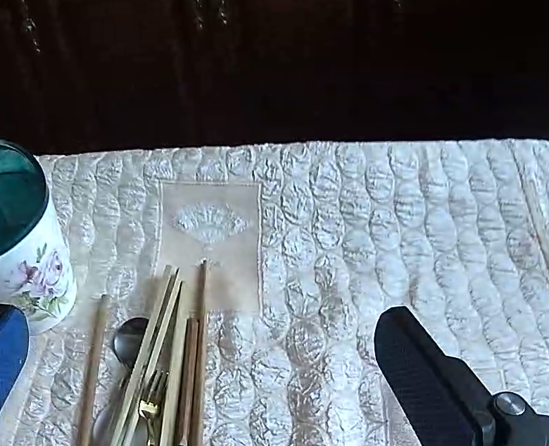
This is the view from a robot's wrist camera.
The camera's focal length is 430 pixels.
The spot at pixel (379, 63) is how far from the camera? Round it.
94 centimetres from the camera.
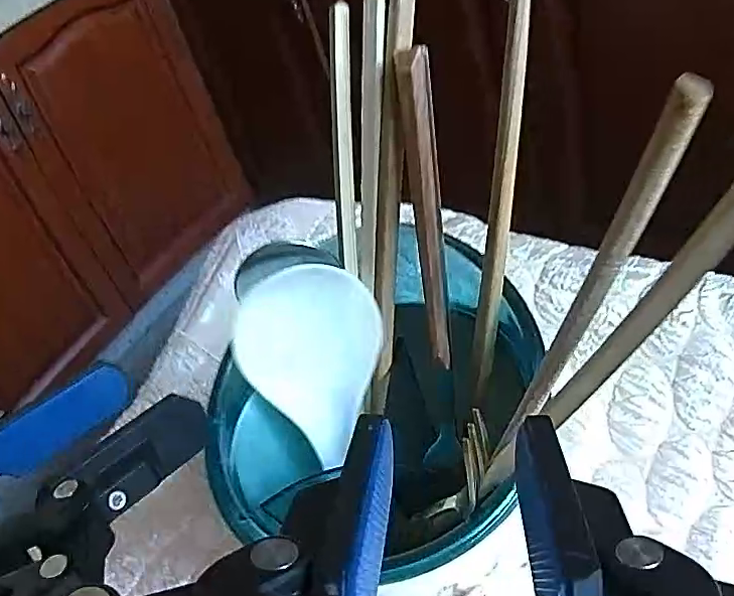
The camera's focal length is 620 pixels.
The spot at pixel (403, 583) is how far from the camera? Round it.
16 centimetres from the camera.
